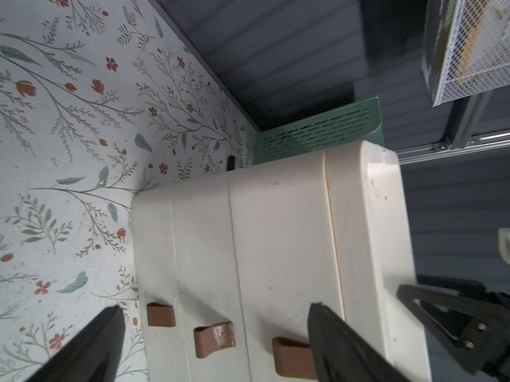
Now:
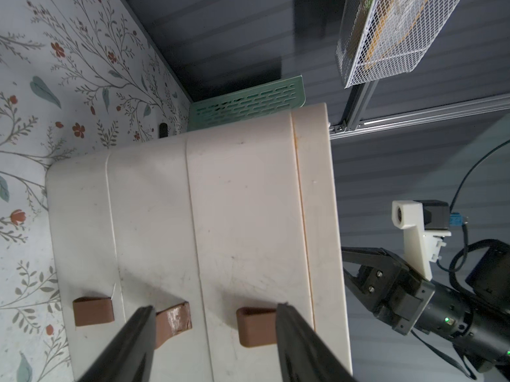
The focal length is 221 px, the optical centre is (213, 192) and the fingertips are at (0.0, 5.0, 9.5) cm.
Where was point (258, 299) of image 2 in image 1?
[293, 331]
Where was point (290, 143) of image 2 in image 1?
[322, 185]
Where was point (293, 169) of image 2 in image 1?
[325, 210]
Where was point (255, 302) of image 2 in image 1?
[290, 334]
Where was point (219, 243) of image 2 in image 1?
[260, 272]
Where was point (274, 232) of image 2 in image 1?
[309, 269]
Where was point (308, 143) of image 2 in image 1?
[341, 185]
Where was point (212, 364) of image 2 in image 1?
out of view
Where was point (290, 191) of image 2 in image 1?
[322, 231]
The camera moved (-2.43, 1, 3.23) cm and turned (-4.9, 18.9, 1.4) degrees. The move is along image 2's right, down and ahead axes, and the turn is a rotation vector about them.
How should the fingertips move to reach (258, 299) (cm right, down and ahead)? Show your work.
In image 1: (293, 331)
Lens distortion: small
Without the rotation = (293, 331) rotated by (4.9, -18.9, -1.4) degrees = (218, 298)
Shift in x = 218 - 258 = -40 px
Pixels from centre = 218 - 213 = 5 px
Depth = (focal length * move right - pixels from centre * move ahead) / shift = (221 * (-2.43) - 5 * 3.23) / (-40) = (-537.03 - 16.15) / (-40) = -553.18 / (-40) = 13.8 cm
Right of the camera ~ 2.8 cm
Down from the camera ~ 6.3 cm
Offset = (right, down, depth) - fingertips = (2.8, 6.3, 13.8) - (0.0, 5.0, 9.5) = (2.8, 1.3, 4.3) cm
Is that point where the fingertips would close? no
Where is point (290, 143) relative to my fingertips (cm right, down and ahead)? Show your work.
In image 1: (322, 185)
Lens distortion: small
Without the rotation = (322, 185) rotated by (4.9, -18.9, -1.4) degrees = (241, 166)
Shift in x = 241 - 290 = -49 px
Pixels from centre = 241 - 213 = 28 px
Depth = (focal length * move right - pixels from centre * move ahead) / shift = (221 * (-2.43) - 28 * 3.23) / (-49) = (-537.03 - 90.44) / (-49) = -627.47 / (-49) = 12.8 cm
Right of the camera = (x - centre x) * depth / focal length = (290 - 213) * 12.8 / 221 = 4.5 cm
Down from the camera = (y - centre y) * depth / focal length = (143 - 192) * 12.8 / 221 = -2.8 cm
Offset = (right, down, depth) - fingertips = (4.5, -2.8, 12.8) - (0.0, 5.0, 9.5) = (4.5, -7.8, 3.3) cm
Is that point where the fingertips would close? no
